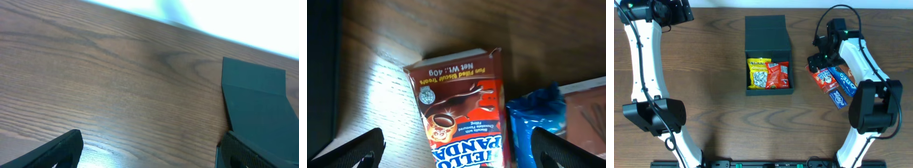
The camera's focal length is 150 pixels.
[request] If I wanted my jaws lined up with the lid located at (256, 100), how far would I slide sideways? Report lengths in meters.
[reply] 0.276 m right
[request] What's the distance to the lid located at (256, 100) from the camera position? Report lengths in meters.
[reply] 0.392 m
